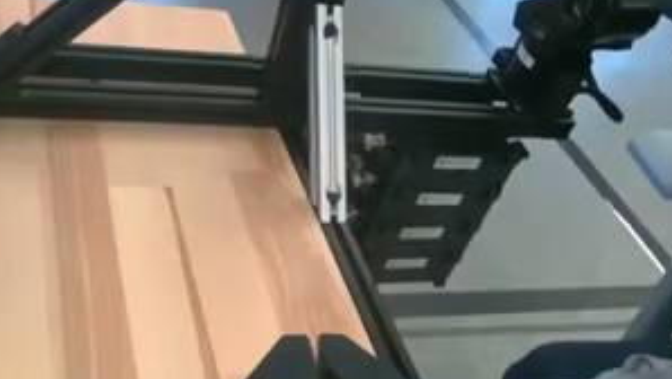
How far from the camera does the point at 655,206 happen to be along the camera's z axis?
240.7cm

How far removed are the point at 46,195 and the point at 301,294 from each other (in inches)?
6.87

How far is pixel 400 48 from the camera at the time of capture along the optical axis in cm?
271.3

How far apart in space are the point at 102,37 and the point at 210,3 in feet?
6.575

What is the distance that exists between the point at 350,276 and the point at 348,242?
3.3 cm

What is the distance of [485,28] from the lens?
3.069 metres

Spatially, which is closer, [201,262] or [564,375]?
[201,262]

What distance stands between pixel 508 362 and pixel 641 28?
1.191 metres

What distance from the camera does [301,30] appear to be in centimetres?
53.6

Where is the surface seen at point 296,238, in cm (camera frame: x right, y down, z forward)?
(-2.8, 3.3, 49.1)

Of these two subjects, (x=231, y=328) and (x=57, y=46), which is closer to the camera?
(x=231, y=328)

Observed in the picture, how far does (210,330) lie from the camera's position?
408 millimetres

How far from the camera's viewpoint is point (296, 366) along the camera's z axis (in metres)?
0.090

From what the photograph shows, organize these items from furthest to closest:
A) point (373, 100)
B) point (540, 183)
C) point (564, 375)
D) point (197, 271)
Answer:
point (540, 183), point (564, 375), point (373, 100), point (197, 271)

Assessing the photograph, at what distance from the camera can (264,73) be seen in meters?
0.568

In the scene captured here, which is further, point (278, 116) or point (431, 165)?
point (431, 165)

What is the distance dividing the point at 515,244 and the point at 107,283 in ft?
5.697

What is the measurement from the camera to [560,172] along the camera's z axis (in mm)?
2409

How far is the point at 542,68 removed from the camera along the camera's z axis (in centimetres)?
65.9

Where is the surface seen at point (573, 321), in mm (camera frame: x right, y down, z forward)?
(583, 330, 1863)

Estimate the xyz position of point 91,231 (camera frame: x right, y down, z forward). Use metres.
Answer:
(-0.153, 0.026, 0.440)

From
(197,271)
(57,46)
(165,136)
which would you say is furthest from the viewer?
(165,136)

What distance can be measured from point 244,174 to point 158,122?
8.0cm
